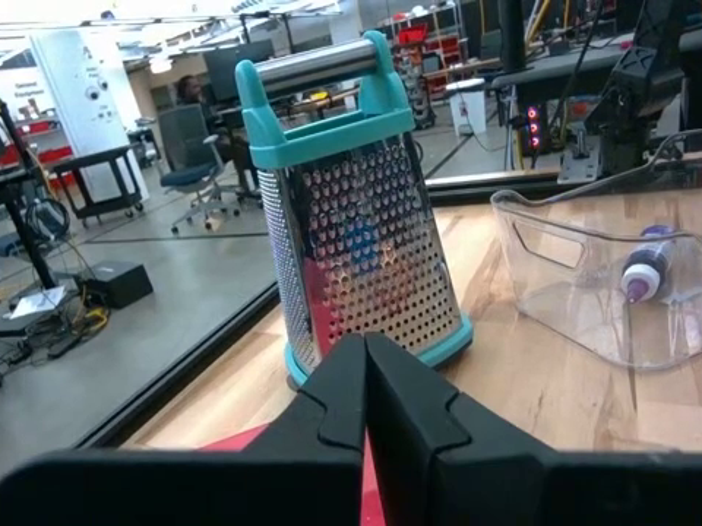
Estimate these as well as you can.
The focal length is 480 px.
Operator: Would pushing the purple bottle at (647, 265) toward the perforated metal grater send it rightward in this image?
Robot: No
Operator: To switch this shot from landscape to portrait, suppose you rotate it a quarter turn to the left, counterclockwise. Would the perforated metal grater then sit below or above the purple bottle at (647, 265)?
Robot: Below
